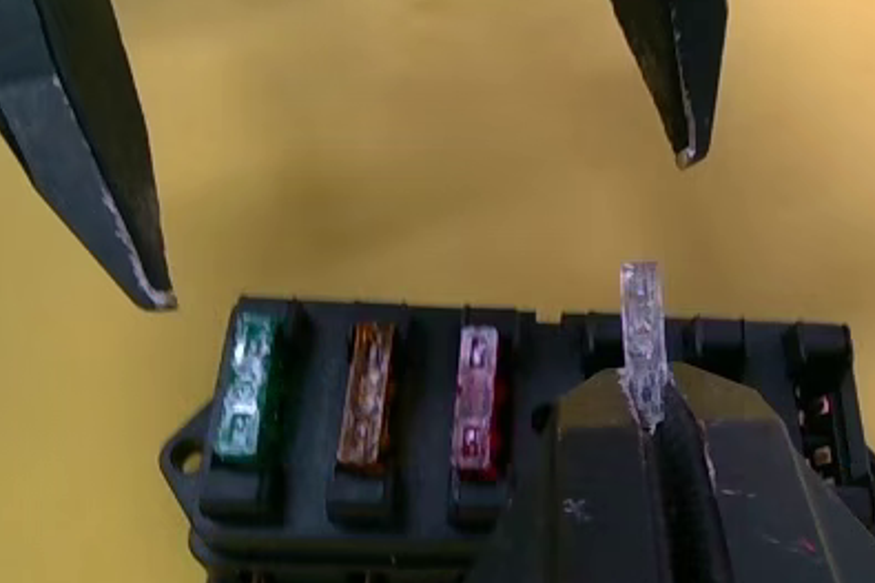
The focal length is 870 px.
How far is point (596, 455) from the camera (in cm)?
7.3
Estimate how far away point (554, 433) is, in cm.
7.8
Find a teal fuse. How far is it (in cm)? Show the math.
Pixel: (244, 415)
Edge pixels: (237, 463), (265, 313)
Apparent span = √((265 − 237)² + (463 − 313)²) = 153 px
Physical span ≈ 2.2 cm
Distance = focal length × physical span ÷ apparent span = 870 × 2.2 ÷ 153 = 12.5 cm
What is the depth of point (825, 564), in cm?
6.4
